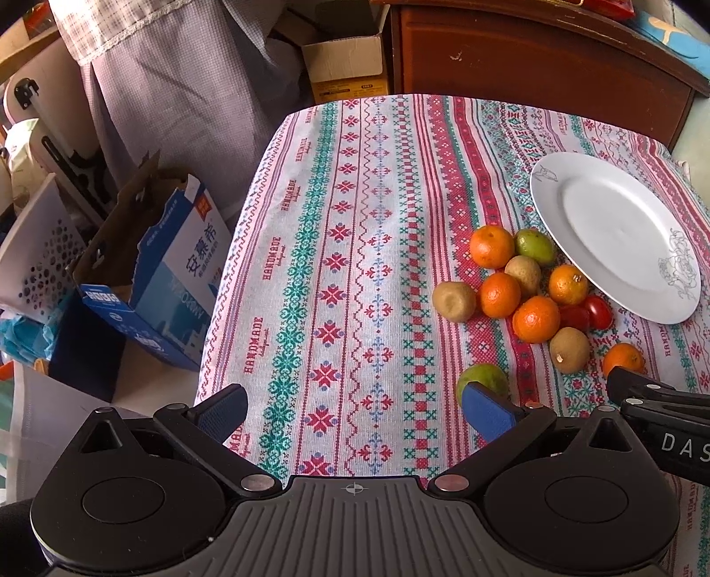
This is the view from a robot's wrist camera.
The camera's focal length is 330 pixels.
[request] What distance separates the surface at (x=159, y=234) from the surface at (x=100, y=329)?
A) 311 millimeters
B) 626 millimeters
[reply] A) 311 millimeters
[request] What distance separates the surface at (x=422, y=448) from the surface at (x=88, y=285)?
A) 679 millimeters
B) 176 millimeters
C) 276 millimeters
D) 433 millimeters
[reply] D) 433 millimeters
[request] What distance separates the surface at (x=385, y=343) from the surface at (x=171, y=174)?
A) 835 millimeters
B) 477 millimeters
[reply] B) 477 millimeters
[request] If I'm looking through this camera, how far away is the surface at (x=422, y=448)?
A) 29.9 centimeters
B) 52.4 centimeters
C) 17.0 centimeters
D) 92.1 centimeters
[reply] C) 17.0 centimeters
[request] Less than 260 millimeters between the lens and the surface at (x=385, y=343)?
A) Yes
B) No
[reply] A) Yes
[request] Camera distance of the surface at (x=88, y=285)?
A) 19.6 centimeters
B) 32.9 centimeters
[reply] B) 32.9 centimeters
